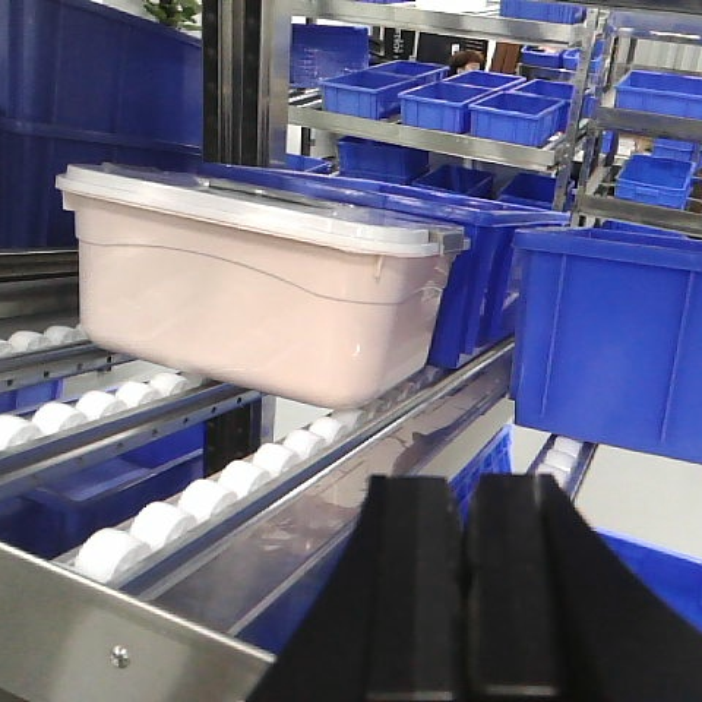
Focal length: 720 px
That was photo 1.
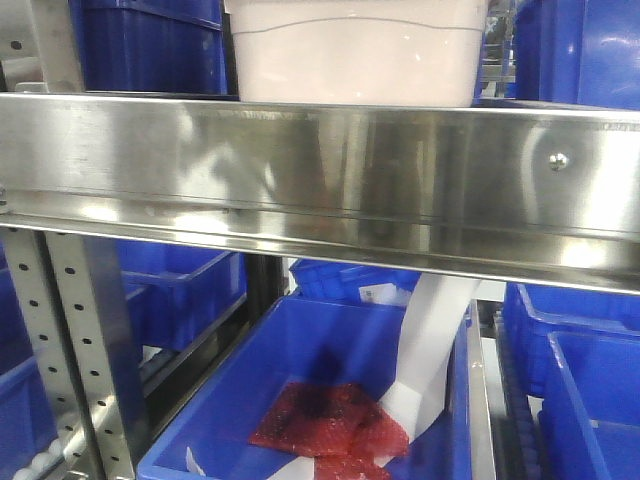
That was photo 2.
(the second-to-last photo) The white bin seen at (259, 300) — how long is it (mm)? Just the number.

301

